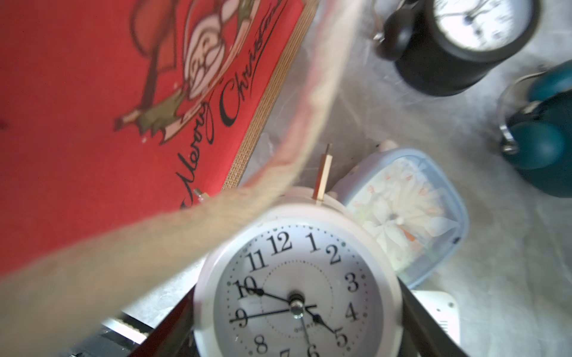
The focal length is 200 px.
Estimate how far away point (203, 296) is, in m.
0.073
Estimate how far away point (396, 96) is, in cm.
19.5
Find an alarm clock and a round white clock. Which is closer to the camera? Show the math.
Alarm clock: at (445, 40), depth ≈ 14.9 cm
Round white clock: at (296, 290), depth ≈ 8.1 cm
Compare the depths: 8.1 < 14.9
Closer to the camera: round white clock
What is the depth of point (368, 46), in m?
0.196
